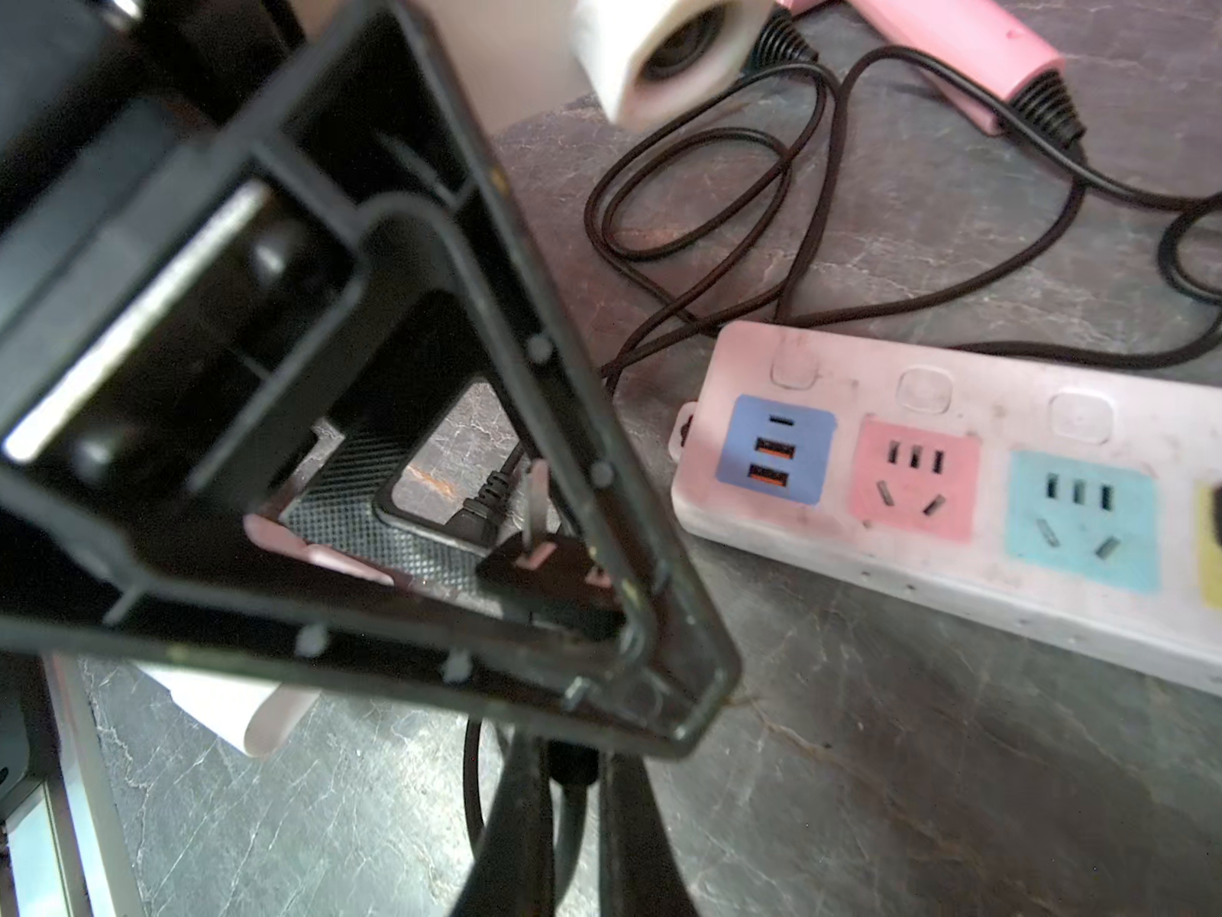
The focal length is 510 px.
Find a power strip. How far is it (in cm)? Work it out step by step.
Position in the image: (994, 488)
Opposite edges: (989, 624), (1027, 362)
Size in the image = √((1027 − 989)² + (624 − 362)²) = 265 px
Real size ≈ 8.0 cm
Distance from the camera = focal length × real size ÷ size in the image = 510 × 8.0 ÷ 265 = 15.4 cm
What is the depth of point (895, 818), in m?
0.154
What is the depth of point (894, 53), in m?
0.246
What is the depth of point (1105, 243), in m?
0.210
